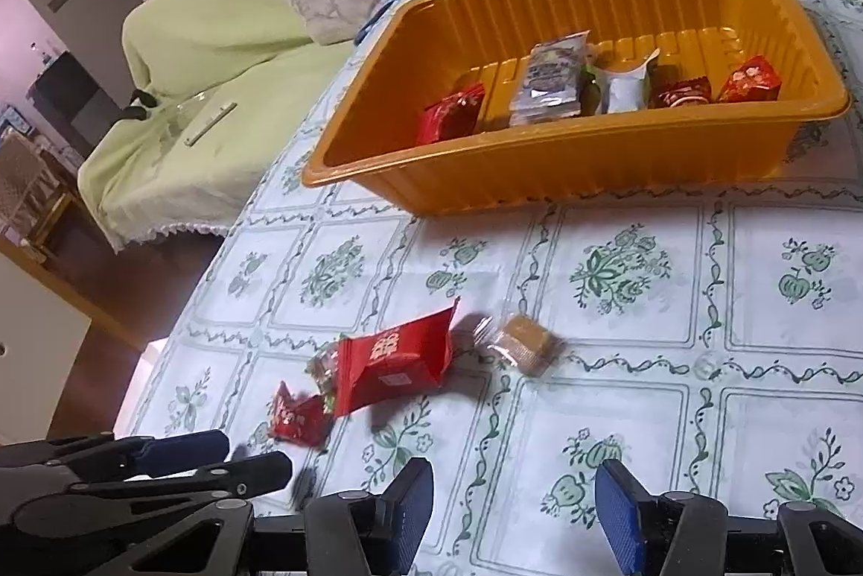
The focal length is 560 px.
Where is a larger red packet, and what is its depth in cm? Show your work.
Pixel: (405, 358)
Opposite edges: (386, 329), (408, 394)
Size in pixels = sqrt((408 - 386)**2 + (394 - 329)**2) = 69 px
True size ~ 3.2 cm
Distance = focal length * true size / size in pixels = 560 * 3.2 / 69 = 26.0 cm
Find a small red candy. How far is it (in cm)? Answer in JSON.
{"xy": [753, 83], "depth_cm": 25.4}
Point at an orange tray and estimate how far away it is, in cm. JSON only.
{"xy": [711, 2], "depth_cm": 32.1}
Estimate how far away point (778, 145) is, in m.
0.230
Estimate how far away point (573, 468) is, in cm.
21.7
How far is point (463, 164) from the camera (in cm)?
26.9
